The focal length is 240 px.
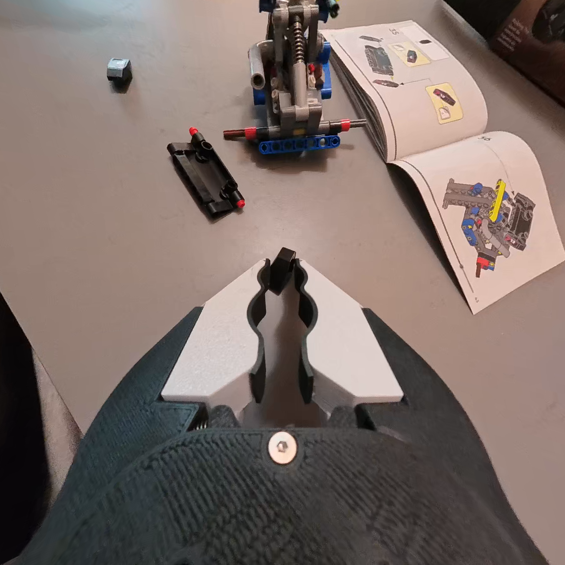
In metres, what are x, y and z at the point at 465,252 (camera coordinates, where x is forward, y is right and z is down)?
(0.175, 0.135, -0.022)

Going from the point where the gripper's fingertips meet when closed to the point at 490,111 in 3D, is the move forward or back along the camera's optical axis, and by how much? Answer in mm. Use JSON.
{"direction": "forward", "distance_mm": 68}

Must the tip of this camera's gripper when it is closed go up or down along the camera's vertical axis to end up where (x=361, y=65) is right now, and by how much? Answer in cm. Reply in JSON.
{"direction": "up", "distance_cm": 16.1}

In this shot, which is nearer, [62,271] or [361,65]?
[62,271]

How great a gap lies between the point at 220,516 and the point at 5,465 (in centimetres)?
15.8

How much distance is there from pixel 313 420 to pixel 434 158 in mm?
204

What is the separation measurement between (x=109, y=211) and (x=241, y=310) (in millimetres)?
121

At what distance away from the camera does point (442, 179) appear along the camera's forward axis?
17.4 centimetres

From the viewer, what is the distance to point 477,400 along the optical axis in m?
0.158

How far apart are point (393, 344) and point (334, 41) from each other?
257mm

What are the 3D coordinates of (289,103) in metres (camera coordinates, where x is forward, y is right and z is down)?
(0.148, 0.005, -0.112)

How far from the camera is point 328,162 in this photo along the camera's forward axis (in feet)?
0.595

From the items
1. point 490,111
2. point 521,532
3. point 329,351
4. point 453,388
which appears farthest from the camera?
point 490,111

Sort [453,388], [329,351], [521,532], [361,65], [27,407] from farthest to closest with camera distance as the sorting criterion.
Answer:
1. [361,65]
2. [453,388]
3. [27,407]
4. [329,351]
5. [521,532]

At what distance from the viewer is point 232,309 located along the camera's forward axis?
93 millimetres

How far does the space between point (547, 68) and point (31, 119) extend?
16.88 inches

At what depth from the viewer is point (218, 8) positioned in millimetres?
197

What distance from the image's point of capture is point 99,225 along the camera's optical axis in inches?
5.72

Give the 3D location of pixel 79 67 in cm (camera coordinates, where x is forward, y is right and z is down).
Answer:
(16.6, -14.2, -15.0)

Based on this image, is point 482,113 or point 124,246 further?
point 482,113

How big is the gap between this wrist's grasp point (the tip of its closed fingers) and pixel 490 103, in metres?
0.258

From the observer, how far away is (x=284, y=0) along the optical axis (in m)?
0.130

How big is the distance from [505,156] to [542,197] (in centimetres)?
4.5

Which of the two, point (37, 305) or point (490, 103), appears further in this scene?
point (490, 103)

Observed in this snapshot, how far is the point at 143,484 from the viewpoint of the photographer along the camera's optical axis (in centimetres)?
4.4

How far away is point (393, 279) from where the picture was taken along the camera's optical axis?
0.168 m

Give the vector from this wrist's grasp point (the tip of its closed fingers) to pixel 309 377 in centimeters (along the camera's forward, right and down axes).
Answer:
(-8.2, 0.8, 4.3)
